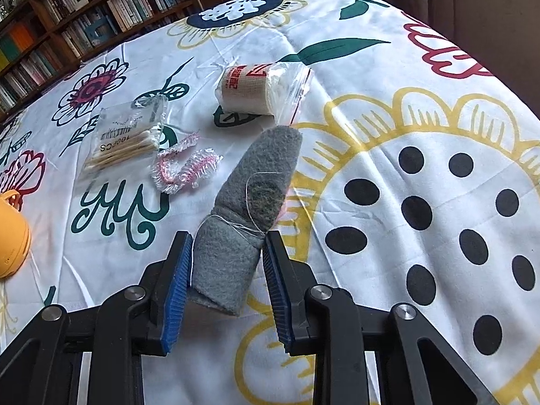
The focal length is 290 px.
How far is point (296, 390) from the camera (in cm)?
9.2
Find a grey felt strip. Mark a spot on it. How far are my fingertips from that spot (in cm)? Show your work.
Where the fingertips would meet: pixel (233, 243), depth ~ 12.9 cm
Grey felt strip: pixel (224, 251), depth ~ 11.0 cm
Forward = object depth - fingertip depth = 11.0 - 12.9 = -1.9 cm
Right of the fingertips ~ -0.4 cm
Down from the fingertips ~ -0.2 cm
Straight-line distance = sqrt(forward**2 + right**2 + down**2) = sqrt((-1.9)**2 + (-0.4)**2 + (-0.2)**2) = 2.0 cm
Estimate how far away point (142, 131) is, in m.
0.24
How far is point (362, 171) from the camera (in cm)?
15.2
